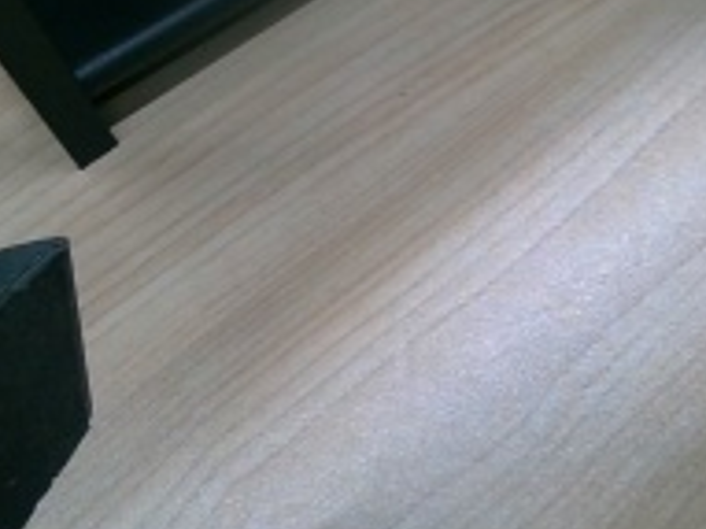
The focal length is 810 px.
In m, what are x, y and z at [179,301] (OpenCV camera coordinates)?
(-0.031, 0.007, 0.148)

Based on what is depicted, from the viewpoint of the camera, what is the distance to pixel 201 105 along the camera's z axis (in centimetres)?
17.8

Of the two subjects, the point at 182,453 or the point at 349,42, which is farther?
the point at 349,42

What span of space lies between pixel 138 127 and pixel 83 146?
13 mm

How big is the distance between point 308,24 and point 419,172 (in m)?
0.057

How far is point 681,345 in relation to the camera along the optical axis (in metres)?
0.120

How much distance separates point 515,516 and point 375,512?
0.066 feet

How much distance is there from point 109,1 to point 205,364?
98 millimetres

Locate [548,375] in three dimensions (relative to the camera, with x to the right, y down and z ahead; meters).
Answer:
(0.030, 0.017, 0.122)

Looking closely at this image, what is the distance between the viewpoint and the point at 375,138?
0.160 metres

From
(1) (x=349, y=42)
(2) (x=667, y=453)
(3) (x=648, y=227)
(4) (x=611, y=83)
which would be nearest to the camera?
(2) (x=667, y=453)

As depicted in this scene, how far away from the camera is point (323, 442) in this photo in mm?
125

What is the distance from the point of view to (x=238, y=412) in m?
0.132

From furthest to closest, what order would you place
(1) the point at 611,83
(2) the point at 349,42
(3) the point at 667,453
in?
(2) the point at 349,42, (1) the point at 611,83, (3) the point at 667,453

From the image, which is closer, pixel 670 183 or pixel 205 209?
pixel 670 183

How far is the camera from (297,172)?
16.0cm

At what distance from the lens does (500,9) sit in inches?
6.84

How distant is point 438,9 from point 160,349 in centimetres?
9.7

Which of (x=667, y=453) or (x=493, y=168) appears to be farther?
(x=493, y=168)

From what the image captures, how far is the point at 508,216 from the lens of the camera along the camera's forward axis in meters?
0.141

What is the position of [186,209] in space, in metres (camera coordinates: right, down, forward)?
(-0.033, -0.011, 0.160)

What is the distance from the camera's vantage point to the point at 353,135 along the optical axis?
0.532 feet
